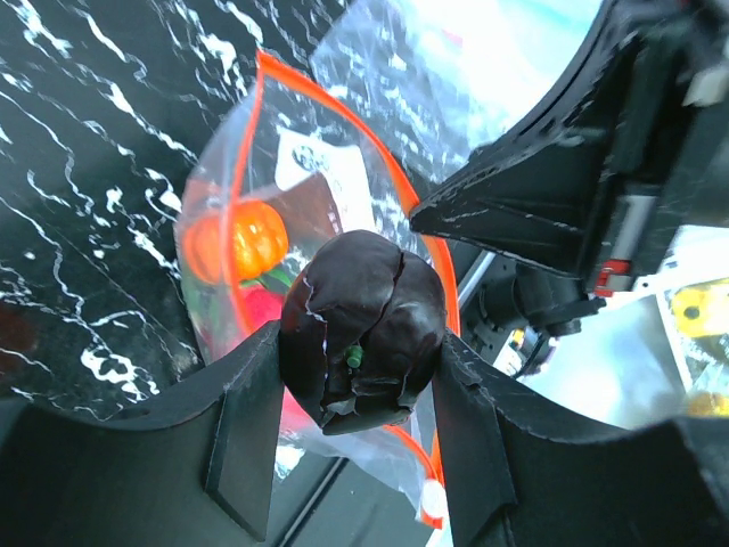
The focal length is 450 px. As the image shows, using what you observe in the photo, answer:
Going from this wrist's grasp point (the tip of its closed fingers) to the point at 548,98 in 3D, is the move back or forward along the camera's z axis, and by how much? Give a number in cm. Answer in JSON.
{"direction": "forward", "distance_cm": 2.9}

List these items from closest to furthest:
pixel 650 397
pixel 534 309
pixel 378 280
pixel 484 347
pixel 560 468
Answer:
pixel 560 468 → pixel 378 280 → pixel 534 309 → pixel 484 347 → pixel 650 397

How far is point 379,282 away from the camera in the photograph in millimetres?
119

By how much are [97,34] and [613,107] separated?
1.573 feet

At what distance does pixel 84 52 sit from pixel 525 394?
50.5 centimetres

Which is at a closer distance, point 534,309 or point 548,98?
point 548,98

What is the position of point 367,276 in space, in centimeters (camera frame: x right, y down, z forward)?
(0.0, 0.0, 12.0)

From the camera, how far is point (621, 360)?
636mm

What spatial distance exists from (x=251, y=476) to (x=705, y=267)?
1.462 ft

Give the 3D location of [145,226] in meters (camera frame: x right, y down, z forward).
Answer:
(-0.202, -0.047, 0.404)

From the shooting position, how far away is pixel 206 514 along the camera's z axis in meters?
0.07

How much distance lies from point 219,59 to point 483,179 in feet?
1.34

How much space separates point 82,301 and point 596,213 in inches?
15.15

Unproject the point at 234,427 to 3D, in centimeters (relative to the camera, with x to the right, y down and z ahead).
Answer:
(-2.3, 2.6, 7.8)

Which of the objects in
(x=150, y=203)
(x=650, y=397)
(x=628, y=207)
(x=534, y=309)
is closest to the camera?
(x=628, y=207)

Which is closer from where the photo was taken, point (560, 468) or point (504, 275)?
point (560, 468)

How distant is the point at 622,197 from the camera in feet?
0.49

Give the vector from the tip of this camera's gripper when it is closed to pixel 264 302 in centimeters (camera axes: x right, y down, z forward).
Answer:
(-7.8, 0.0, 20.2)

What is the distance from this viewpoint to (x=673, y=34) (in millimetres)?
123

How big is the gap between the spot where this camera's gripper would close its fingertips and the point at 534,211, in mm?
94

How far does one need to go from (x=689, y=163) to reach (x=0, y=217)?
45.6cm

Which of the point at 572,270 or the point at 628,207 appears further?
the point at 572,270

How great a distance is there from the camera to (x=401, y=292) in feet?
0.39

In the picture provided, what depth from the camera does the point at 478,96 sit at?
1.821 ft

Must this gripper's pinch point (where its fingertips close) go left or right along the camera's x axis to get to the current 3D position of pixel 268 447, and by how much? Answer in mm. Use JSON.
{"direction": "left", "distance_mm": 22}

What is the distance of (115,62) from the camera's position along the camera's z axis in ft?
1.41

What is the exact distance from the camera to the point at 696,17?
5.17 inches
